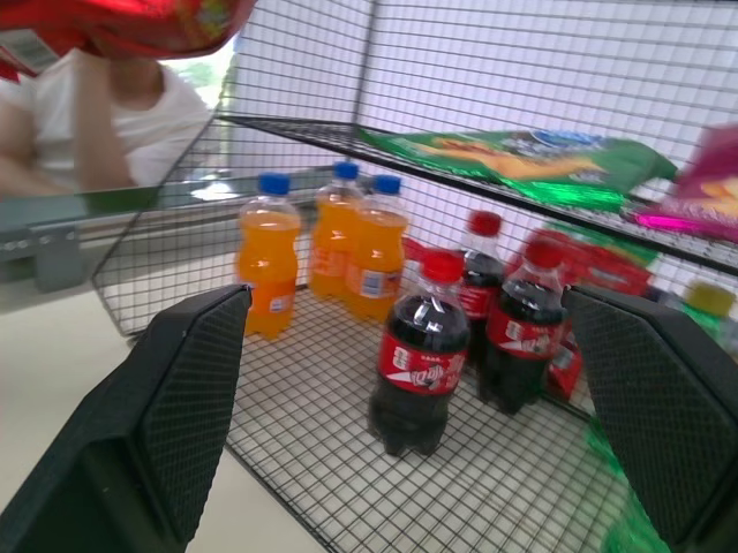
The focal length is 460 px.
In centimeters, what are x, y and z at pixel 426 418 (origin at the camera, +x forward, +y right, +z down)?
(33.1, 4.6, 10.5)

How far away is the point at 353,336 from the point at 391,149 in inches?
10.22

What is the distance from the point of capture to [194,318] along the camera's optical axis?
75mm

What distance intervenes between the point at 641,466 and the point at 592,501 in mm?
330

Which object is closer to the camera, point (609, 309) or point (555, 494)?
point (609, 309)

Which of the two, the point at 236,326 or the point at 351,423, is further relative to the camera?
the point at 351,423

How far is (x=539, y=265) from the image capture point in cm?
36.5

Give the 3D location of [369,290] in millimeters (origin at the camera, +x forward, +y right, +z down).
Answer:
(491, 6, 17)

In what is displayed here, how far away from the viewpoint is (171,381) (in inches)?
2.53

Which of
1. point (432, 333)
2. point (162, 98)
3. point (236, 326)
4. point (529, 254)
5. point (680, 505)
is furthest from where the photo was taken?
point (162, 98)

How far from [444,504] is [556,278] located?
0.20m

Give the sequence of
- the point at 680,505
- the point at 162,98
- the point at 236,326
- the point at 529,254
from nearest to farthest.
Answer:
the point at 680,505
the point at 236,326
the point at 529,254
the point at 162,98

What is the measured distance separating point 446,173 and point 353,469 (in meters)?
0.22

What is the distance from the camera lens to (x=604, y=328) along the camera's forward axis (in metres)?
0.09

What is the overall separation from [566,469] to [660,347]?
0.35m

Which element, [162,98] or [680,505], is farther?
[162,98]

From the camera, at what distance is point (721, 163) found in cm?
26.1

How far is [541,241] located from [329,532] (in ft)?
0.89

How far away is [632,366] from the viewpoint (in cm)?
7.7

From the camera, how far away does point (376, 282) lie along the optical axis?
0.49 meters

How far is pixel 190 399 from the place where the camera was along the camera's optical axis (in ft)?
0.23

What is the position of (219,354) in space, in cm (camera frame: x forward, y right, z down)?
(8.2, -2.6, 1.4)

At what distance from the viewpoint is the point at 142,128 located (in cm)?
91.4
